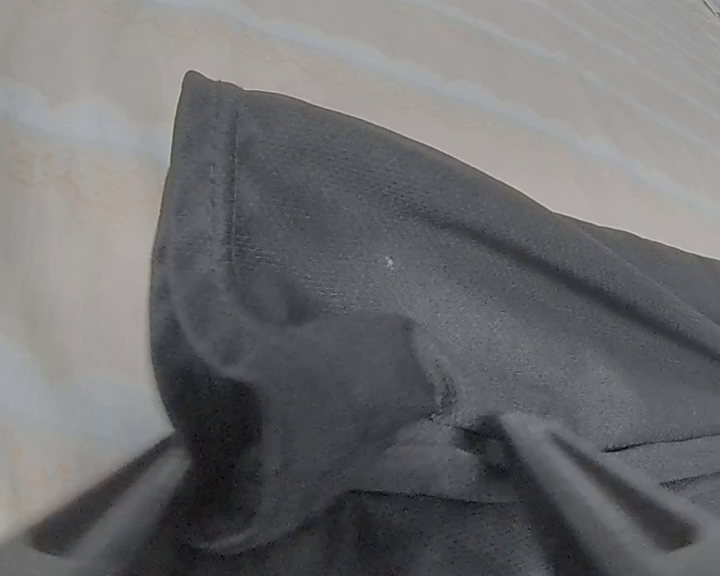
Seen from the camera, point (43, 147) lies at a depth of 4.0in.
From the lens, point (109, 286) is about 3.8in away.
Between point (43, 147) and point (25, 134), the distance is 0.3in.
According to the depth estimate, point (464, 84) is 7.1in from the camera.
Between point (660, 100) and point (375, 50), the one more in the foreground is point (375, 50).
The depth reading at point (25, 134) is 3.9in.
